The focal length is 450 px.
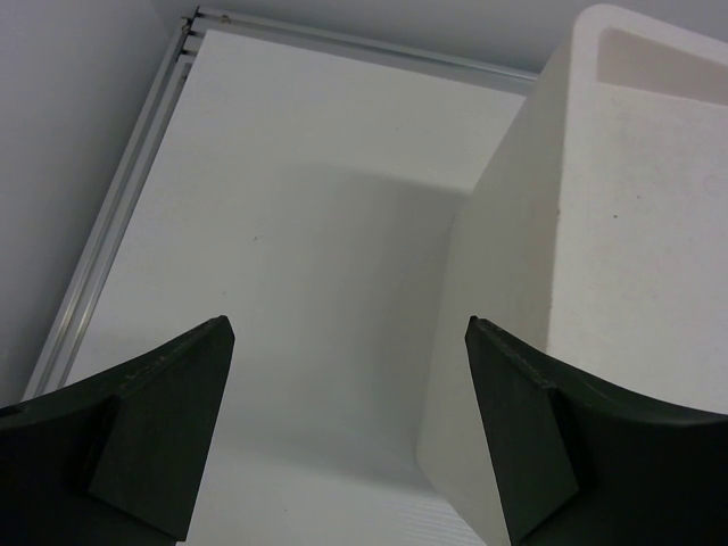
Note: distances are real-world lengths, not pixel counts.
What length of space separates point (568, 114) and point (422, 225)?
0.270 metres

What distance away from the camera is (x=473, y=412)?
268 mm

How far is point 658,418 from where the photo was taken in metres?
0.063

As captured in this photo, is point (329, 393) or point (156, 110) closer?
point (329, 393)

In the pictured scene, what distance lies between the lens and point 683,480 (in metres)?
0.052

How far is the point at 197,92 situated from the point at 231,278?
23.0cm

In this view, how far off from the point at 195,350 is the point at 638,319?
20.3 cm

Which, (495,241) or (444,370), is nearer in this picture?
(495,241)

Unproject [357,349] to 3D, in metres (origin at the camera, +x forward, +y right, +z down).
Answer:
(0.442, -0.010, 0.076)

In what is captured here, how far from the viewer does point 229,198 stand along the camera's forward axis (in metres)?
0.480

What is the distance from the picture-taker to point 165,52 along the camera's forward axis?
0.620 m

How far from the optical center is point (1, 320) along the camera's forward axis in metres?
0.453

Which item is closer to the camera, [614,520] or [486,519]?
[614,520]

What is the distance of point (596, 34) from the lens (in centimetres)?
22.6

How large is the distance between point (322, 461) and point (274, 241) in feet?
0.729

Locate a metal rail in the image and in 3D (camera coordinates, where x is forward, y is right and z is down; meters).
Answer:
(115, 229), at (0.481, -0.275, -0.047)

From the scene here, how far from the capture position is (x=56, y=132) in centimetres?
47.5

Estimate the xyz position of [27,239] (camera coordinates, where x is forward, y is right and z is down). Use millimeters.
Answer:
(466, -360, -35)
